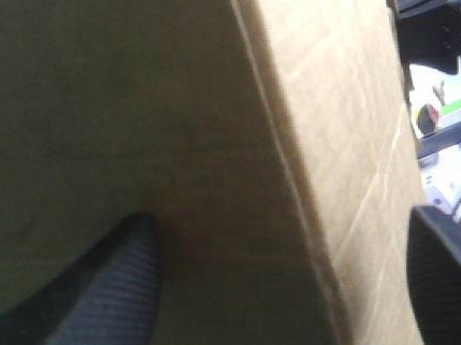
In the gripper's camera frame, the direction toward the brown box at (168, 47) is up.
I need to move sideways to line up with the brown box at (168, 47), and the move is 2.2 cm to the left.
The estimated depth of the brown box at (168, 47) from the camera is 10.1 cm.
